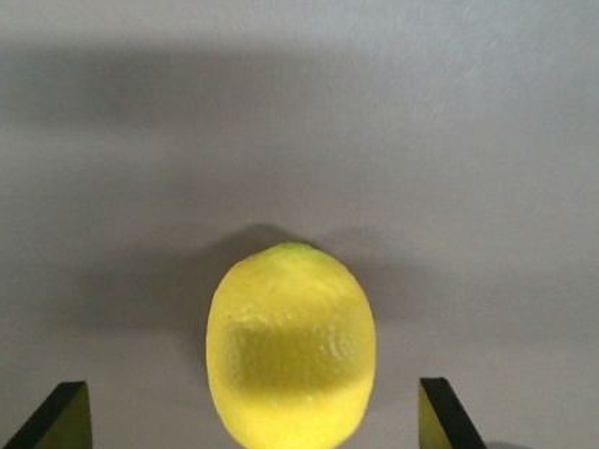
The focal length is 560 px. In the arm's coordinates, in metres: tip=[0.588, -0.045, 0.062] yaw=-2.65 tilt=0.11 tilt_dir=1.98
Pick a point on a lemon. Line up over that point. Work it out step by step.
Lemon: pixel (290, 338)
Going straight down, the gripper lands at: (255, 386)
Error right in the picture ≈ 0.010 m
Error up in the picture ≈ 0.016 m
Picture right, in the arm's axes = (cos(yaw), sin(yaw)) = (cos(-2.65), sin(-2.65)) = (-0.882, -0.472)
Picture up, in the arm's axes = (-sin(yaw), cos(yaw)) = (0.472, -0.882)
Move = error right * picture right + error up * picture up = 0.010 * (-0.882, -0.472) + 0.016 * (0.472, -0.882) = (-0.001, -0.019) m
Goal = tip + move = (0.588, -0.045) + (-0.001, -0.019) = (0.587, -0.064) m
Length of the move = sqrt((-0.001)^2 + (-0.019)^2) = 0.019 m
Already lined up (within 0.02 m)? 0.019 < 0.02, so yes
